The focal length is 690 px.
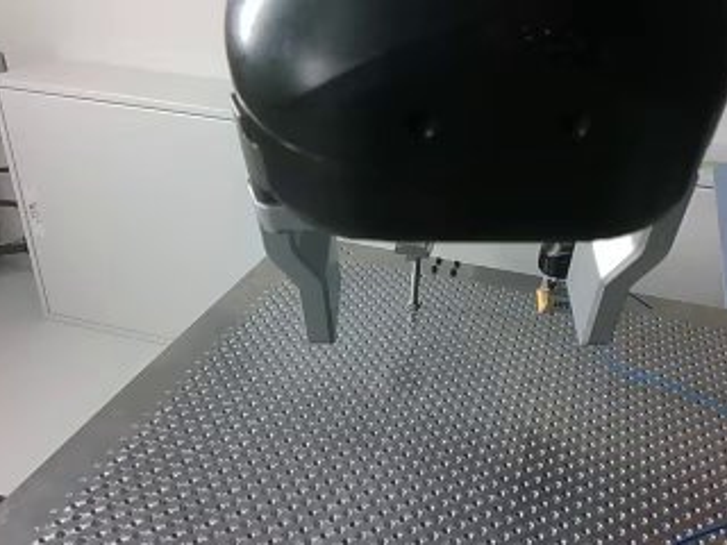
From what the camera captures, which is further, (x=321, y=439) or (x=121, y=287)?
(x=121, y=287)

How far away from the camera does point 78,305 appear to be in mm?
2070

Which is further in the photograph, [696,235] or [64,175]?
[64,175]

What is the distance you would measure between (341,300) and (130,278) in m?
1.169

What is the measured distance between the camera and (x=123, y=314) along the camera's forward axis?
2032 mm

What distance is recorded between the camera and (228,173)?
1687 mm

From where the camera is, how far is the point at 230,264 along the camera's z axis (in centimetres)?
182.1

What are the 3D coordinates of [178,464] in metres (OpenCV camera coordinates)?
(-0.177, 0.185, 0.672)

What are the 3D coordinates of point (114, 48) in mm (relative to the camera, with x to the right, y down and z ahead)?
(-662, -597, 1918)

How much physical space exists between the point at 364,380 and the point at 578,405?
24.6cm

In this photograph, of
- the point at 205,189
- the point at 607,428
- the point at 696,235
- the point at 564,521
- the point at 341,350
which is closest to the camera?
the point at 564,521

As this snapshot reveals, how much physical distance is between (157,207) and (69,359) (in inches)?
20.88

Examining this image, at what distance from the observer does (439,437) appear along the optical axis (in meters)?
0.714

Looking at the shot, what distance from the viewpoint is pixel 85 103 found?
1.724 m

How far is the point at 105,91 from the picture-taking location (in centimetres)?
171.3

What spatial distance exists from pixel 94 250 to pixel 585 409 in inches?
61.37

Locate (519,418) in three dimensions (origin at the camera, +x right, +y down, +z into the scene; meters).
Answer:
(0.171, 0.161, 0.744)

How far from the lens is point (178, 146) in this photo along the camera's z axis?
1.698 m

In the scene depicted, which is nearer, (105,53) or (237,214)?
(237,214)

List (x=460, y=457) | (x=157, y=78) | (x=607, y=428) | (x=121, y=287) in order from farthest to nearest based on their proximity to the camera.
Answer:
(x=121, y=287) > (x=157, y=78) > (x=607, y=428) > (x=460, y=457)

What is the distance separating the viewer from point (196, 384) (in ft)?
2.561

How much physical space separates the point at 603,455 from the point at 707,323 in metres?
0.354

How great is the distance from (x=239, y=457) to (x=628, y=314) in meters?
0.574
